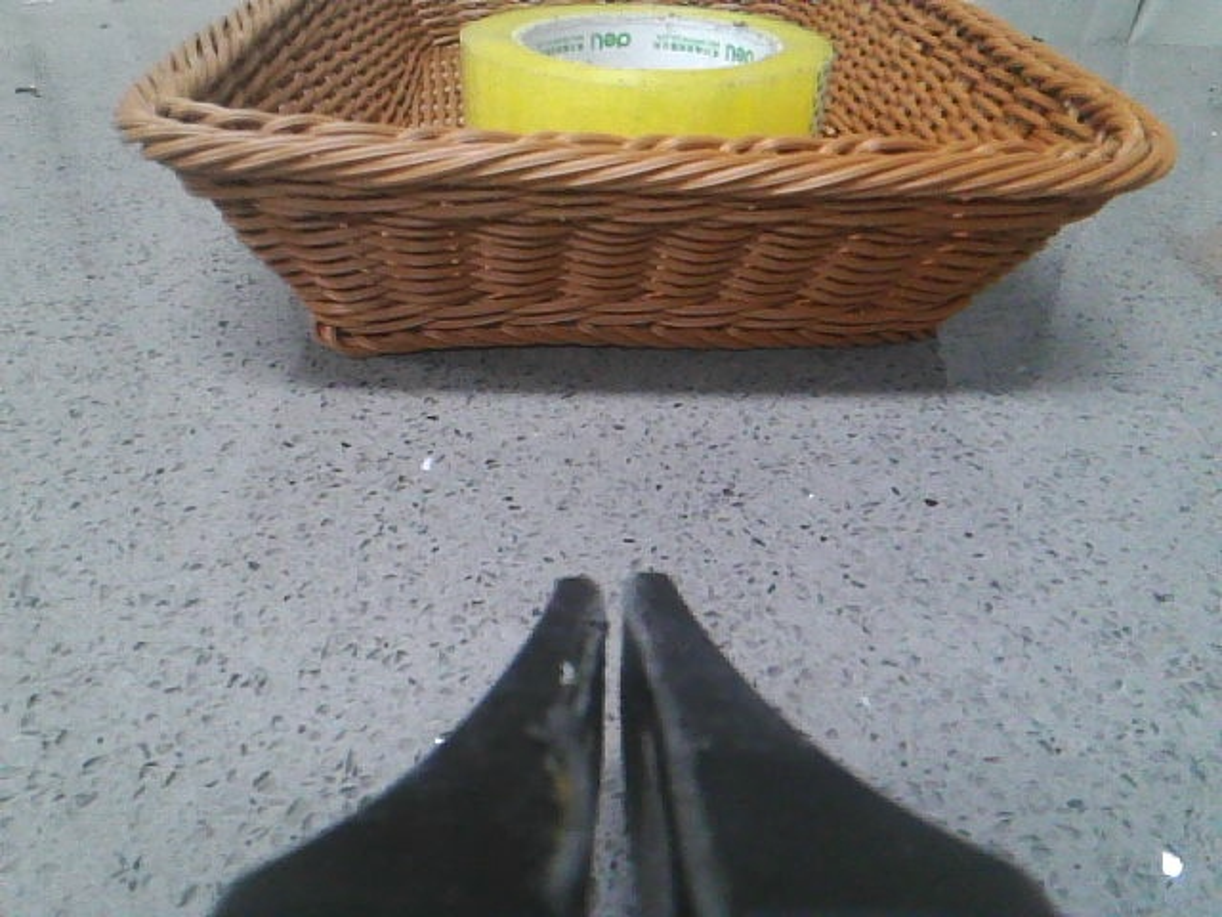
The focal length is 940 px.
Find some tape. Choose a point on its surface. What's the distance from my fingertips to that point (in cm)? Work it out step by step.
Where the fingertips would meet: pixel (609, 687), depth ≈ 11.6 cm
Tape: pixel (575, 90), depth ≈ 24.1 cm
Ahead = object depth - fingertip depth = 24.1 - 11.6 = 12.5 cm
Right of the fingertips ≈ -0.9 cm
Down from the fingertips ≈ -11.7 cm
Total distance = √(ahead² + right² + down²) = √(12.5² + (-0.9)² + (-11.7)²) = 17.1 cm
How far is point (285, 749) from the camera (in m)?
0.15
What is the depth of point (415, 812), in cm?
6.1
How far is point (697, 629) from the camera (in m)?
0.10
